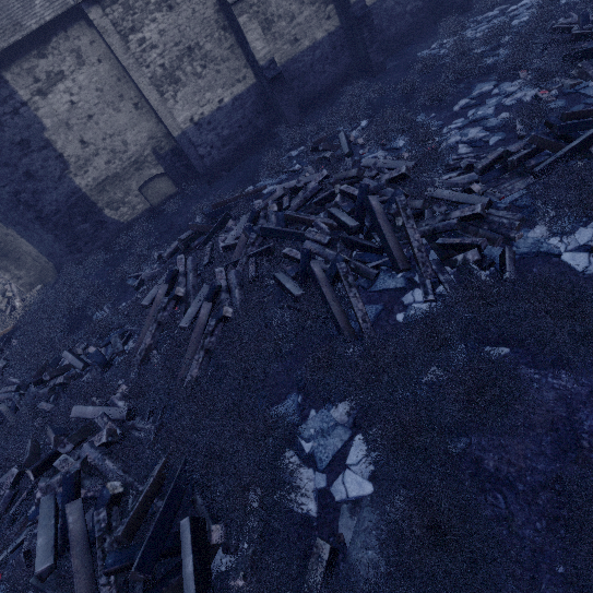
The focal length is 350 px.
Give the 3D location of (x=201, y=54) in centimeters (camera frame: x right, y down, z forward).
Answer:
(-353, -903, 1267)

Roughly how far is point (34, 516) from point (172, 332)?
3.69 metres

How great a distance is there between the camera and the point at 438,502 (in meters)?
3.49

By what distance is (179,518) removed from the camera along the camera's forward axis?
15.6 ft

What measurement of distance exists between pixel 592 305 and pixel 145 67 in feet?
47.8

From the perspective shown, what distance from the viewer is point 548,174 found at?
5.75 metres

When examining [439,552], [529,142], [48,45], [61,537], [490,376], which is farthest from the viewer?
[48,45]

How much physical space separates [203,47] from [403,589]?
15.7 m

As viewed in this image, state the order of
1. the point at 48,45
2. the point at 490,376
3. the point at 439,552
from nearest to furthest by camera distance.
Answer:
1. the point at 439,552
2. the point at 490,376
3. the point at 48,45

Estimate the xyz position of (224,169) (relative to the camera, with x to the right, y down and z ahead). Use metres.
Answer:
(-3.12, -5.49, 14.90)

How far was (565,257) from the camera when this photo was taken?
4729 millimetres

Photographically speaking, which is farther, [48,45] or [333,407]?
[48,45]

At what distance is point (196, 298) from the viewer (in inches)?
307

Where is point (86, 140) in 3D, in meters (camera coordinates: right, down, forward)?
(-7.93, -5.92, 12.98)

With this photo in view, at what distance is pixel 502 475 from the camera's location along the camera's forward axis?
3528 millimetres

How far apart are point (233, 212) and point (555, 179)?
25.8 ft

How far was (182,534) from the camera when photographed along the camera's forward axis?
4138 millimetres

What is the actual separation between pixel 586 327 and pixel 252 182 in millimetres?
10995

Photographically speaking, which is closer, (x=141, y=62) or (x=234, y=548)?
(x=234, y=548)

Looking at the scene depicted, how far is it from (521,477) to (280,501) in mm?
2597

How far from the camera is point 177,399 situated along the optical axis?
611 cm

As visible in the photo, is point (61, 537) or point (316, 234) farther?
point (316, 234)

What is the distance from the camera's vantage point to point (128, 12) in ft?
37.2
